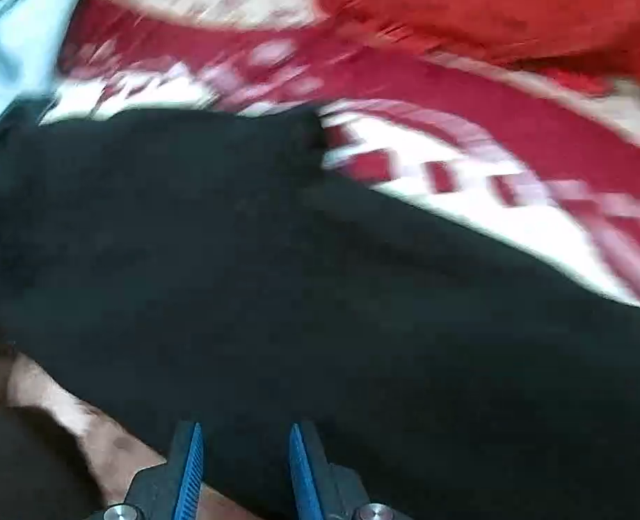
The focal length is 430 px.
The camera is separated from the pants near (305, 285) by 14.9 centimeters.
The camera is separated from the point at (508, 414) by 11.6 centimeters.
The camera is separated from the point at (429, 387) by 12.4 centimeters.
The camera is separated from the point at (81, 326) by 15.3 centimeters.
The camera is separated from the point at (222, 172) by 18.0 centimeters.
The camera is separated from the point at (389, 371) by 12.8 centimeters.
